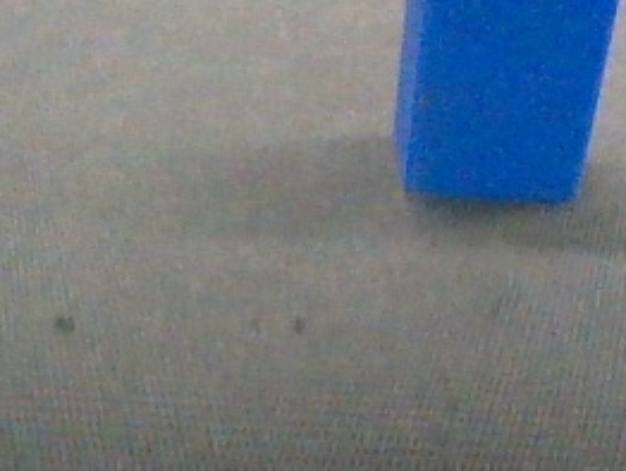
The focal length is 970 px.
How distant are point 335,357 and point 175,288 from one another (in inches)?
1.67

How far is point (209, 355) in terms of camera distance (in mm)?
191

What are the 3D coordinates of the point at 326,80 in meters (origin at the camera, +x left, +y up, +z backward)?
(-0.005, 0.054, -0.347)

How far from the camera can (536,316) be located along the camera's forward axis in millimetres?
206

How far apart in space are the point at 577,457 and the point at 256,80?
208 millimetres

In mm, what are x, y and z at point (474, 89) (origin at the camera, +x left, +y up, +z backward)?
(-40, 36, -245)

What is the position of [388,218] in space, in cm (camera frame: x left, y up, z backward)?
(-1.9, 0.4, -24.4)

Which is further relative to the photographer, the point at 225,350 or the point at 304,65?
the point at 304,65

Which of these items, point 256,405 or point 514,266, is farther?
point 514,266

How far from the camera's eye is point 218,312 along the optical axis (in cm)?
20.2

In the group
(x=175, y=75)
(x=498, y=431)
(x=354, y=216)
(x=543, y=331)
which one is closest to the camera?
(x=498, y=431)

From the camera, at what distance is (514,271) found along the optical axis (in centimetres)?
22.3

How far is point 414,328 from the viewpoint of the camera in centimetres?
19.9

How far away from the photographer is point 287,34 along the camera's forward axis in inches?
15.75

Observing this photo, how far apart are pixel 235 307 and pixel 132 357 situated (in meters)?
0.026

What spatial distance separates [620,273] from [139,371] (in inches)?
4.41

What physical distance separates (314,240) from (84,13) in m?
0.234

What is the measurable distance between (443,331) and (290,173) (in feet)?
0.274

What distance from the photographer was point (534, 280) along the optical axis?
0.219 m

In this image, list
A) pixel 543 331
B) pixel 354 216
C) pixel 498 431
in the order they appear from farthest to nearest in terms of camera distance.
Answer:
pixel 354 216 > pixel 543 331 > pixel 498 431

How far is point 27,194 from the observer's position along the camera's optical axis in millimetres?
250

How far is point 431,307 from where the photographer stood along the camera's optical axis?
0.680 ft

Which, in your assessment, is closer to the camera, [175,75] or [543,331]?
[543,331]
